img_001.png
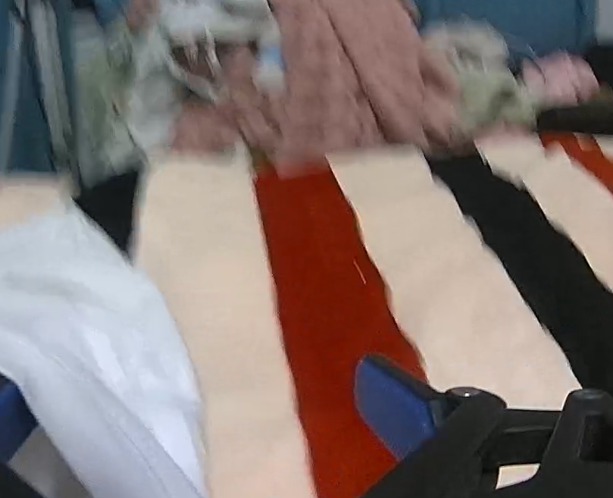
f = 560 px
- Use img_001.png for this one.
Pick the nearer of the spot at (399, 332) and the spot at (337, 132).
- the spot at (399, 332)
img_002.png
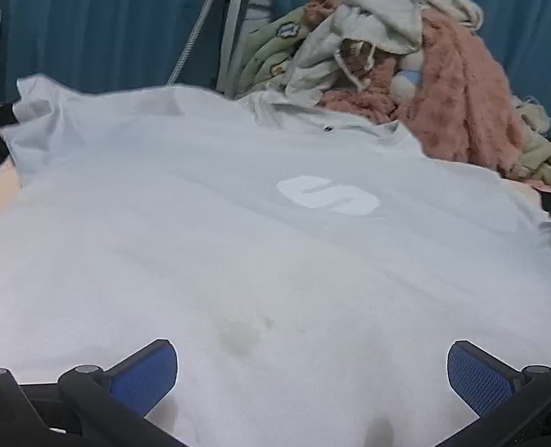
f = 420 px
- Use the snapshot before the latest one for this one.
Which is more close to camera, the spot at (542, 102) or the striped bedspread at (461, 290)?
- the striped bedspread at (461, 290)
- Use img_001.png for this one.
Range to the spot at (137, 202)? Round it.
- about 0.53 m
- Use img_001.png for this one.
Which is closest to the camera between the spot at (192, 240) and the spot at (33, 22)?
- the spot at (192, 240)
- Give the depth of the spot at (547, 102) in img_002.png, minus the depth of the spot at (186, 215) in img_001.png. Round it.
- 1.08 m
